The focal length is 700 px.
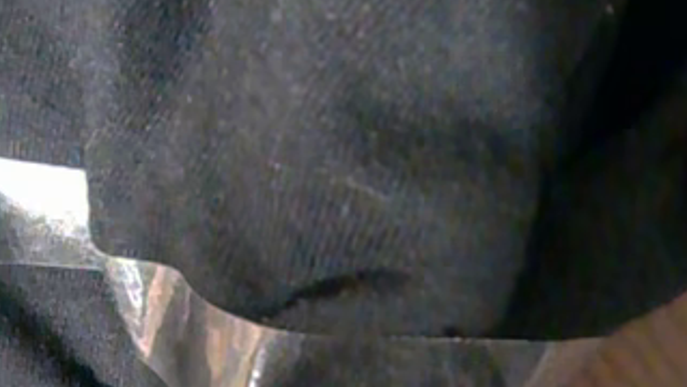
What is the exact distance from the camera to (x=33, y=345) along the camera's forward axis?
109mm

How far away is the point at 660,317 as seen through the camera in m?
0.11

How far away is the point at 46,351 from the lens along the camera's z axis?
4.31 inches

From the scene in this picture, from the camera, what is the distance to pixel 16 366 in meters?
0.11

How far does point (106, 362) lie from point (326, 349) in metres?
0.06

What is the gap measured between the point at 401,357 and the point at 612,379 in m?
0.06

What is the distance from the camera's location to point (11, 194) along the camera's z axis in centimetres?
10.7

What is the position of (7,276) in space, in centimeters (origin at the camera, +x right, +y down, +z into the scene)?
(-5.4, 1.3, 10.8)

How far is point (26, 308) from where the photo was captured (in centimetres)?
10.9

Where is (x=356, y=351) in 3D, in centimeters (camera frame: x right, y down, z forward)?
(0.1, 1.5, 6.8)

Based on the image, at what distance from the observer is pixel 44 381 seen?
109 millimetres

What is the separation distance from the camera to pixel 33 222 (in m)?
0.11

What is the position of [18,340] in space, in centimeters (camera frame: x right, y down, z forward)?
(-5.3, 2.4, 10.9)

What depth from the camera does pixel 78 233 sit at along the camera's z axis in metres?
0.11
